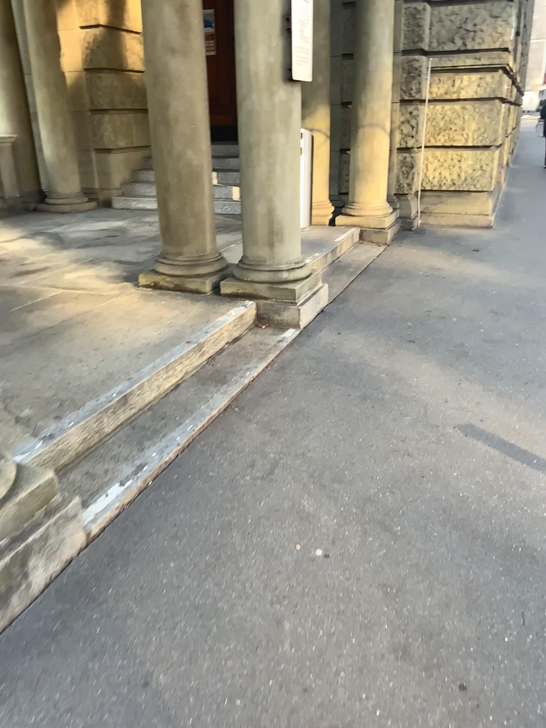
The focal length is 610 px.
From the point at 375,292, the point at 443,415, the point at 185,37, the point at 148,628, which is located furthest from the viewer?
the point at 375,292

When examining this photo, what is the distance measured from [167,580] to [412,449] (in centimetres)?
127

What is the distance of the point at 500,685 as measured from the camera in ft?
5.35

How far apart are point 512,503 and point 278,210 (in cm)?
249

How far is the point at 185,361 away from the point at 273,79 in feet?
6.17

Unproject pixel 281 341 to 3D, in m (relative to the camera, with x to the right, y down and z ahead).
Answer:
(0.06, -0.09, 3.86)

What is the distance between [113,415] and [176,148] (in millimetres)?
2206

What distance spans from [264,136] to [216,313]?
3.88 feet

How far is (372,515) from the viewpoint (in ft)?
7.56

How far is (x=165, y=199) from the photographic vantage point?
14.3 feet

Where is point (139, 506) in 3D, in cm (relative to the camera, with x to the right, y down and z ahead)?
(-51, 57, 232)

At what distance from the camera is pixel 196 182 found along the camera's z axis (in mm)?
4266

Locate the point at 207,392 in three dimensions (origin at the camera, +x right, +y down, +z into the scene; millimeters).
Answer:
(-334, 189, 3154)

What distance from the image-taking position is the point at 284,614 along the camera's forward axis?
73.1 inches

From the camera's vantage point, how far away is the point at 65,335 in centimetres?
349

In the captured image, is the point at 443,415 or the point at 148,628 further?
the point at 443,415

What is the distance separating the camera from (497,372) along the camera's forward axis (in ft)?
11.4

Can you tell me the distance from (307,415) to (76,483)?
1193mm

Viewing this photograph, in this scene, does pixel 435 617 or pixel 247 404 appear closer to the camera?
pixel 435 617

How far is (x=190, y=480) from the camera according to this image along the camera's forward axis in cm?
249

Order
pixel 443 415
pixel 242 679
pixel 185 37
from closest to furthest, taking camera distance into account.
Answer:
pixel 242 679
pixel 443 415
pixel 185 37

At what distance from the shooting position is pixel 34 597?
74.5 inches
